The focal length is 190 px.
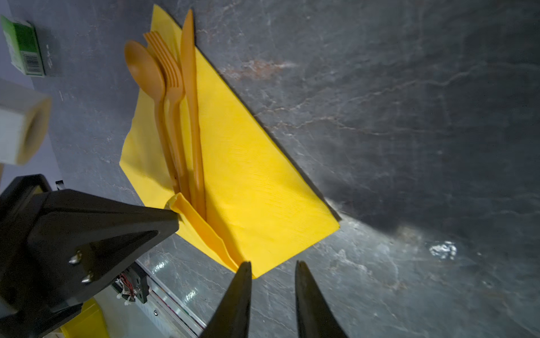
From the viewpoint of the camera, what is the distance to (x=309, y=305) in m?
0.07

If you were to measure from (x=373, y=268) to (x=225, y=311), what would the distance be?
0.305 ft

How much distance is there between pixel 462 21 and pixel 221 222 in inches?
7.26

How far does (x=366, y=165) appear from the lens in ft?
0.34

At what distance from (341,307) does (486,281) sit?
8.1 cm

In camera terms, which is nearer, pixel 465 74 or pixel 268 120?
pixel 465 74

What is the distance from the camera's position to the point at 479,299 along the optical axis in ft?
0.30

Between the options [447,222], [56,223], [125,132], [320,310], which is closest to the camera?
[320,310]

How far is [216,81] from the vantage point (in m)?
0.14

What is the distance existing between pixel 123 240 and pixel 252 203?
11.1cm

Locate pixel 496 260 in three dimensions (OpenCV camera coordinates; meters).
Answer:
(0.102, 0.039, 0.085)

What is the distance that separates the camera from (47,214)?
0.401 feet

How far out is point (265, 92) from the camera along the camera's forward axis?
0.12 meters

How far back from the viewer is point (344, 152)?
0.11 metres

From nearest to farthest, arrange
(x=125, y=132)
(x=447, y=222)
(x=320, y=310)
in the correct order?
(x=320, y=310)
(x=447, y=222)
(x=125, y=132)

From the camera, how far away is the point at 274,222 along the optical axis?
14.5 cm

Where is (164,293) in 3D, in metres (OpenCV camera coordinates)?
(-0.168, 0.185, 0.313)

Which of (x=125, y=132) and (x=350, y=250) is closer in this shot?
(x=350, y=250)

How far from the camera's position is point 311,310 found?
0.06 metres

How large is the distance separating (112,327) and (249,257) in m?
0.74

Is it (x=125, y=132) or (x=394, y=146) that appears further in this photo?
(x=125, y=132)

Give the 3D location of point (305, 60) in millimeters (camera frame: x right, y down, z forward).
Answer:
(20, -56, 104)

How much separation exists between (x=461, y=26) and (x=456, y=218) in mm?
76
